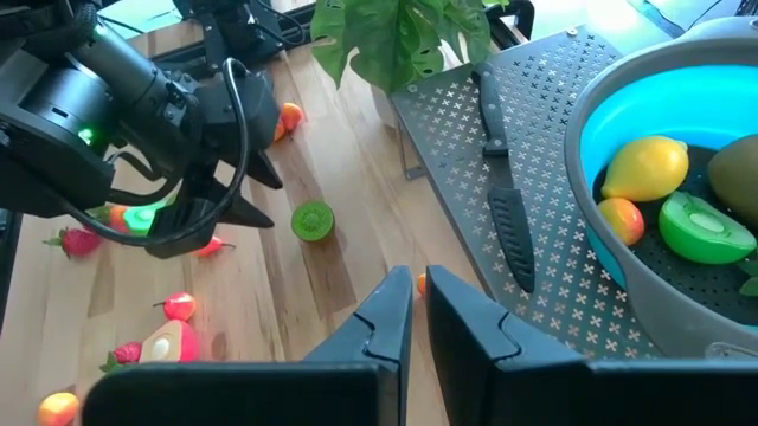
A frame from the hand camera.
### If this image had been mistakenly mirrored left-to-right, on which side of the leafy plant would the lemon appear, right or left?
Left

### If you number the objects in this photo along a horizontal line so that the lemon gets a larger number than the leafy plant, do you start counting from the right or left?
Left

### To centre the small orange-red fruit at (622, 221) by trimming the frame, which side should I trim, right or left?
Left

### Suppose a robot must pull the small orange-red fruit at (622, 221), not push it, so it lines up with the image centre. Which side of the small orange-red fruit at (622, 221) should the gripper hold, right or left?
Left

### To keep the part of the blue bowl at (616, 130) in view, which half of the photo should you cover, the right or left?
Left

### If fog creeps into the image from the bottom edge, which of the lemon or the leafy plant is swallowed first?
The lemon

